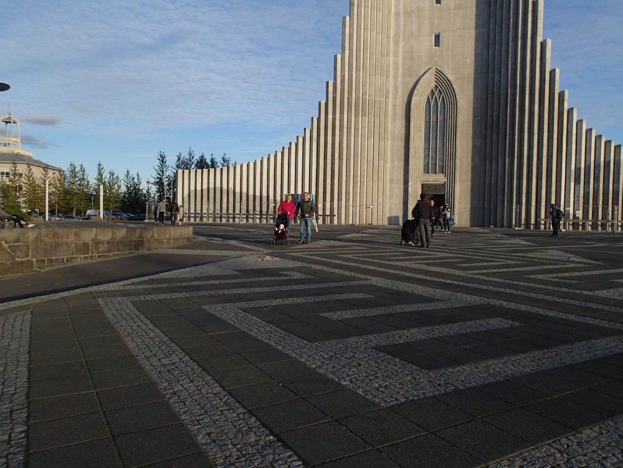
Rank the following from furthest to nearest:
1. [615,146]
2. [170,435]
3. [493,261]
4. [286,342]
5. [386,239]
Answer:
1. [615,146]
2. [386,239]
3. [493,261]
4. [286,342]
5. [170,435]

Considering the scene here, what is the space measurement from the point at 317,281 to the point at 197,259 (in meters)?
4.74

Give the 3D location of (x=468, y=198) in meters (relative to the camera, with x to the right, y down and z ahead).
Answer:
(13.17, -3.00, 43.00)

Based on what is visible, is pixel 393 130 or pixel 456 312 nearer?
pixel 456 312

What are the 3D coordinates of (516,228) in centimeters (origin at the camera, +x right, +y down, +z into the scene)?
(1588, -46, 3984)

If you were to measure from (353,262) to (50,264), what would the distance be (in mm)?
6983

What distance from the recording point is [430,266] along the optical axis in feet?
38.3

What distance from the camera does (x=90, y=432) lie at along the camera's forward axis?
2.96 m

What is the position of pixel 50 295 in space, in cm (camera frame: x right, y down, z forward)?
(-379, 89, 745)

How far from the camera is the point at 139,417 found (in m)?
3.17

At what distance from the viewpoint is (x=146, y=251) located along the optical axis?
14.9 meters

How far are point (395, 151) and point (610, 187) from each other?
1668 cm

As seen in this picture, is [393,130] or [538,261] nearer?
[538,261]

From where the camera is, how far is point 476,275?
10.1m

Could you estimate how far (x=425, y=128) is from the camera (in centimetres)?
4412

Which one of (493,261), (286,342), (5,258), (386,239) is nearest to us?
(286,342)

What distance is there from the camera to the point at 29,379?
3.81 m

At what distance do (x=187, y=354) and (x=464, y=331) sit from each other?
9.35 feet

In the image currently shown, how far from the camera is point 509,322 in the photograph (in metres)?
5.89

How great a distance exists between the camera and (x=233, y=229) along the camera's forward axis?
101ft

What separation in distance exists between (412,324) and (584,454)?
302 cm

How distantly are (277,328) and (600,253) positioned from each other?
14805mm

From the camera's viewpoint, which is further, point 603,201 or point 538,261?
point 603,201
